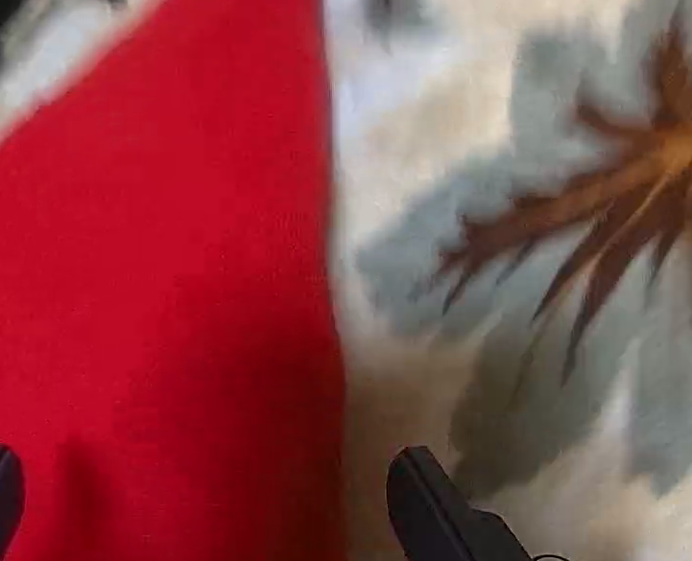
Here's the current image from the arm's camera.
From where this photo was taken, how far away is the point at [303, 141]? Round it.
It's roughly 19cm from the lens.
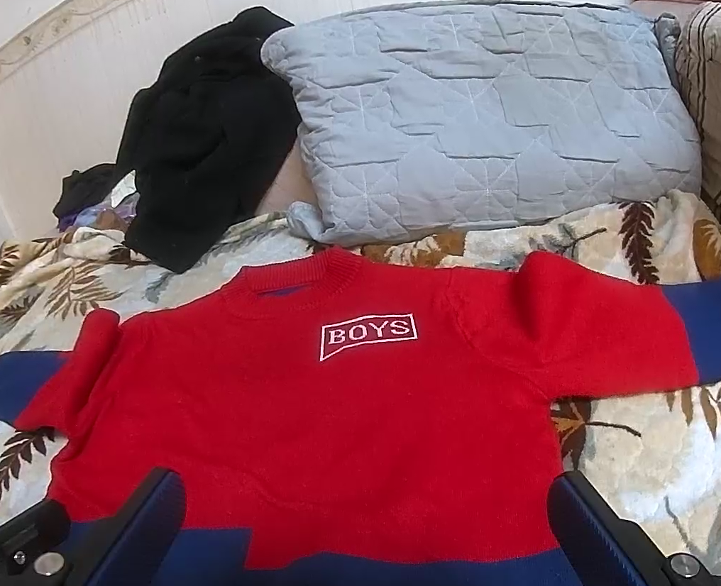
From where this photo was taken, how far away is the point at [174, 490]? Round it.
It's roughly 10cm from the lens.
